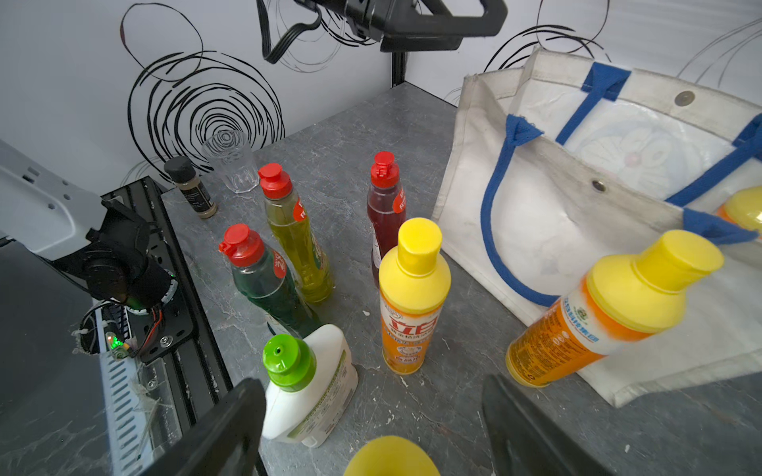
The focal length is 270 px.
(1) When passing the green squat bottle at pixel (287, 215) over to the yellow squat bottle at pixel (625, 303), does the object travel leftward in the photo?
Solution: no
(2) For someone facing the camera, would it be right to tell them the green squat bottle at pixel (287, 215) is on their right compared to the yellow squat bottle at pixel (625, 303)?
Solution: yes
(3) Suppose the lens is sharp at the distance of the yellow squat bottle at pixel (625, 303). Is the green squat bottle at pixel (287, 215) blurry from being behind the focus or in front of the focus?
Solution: behind the focus
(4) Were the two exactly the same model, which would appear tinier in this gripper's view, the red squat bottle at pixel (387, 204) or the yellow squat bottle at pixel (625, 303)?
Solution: the red squat bottle
